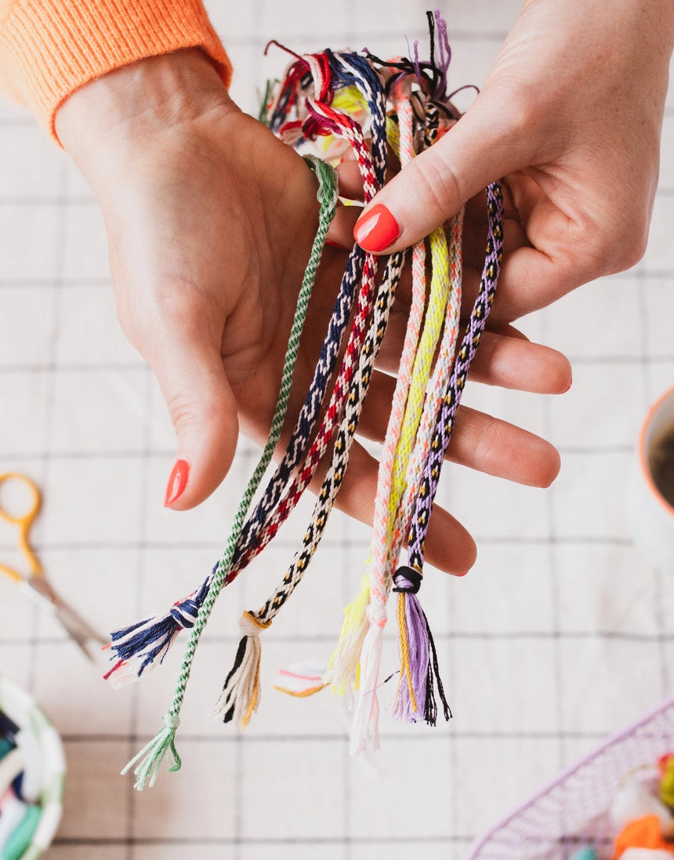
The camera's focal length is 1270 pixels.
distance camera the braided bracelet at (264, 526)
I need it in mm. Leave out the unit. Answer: 369
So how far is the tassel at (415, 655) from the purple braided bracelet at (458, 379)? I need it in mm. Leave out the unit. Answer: 82
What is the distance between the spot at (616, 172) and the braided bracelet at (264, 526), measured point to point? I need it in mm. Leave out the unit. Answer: 156
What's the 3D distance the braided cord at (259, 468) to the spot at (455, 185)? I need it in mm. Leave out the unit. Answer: 101
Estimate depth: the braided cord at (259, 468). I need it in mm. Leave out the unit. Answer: 367
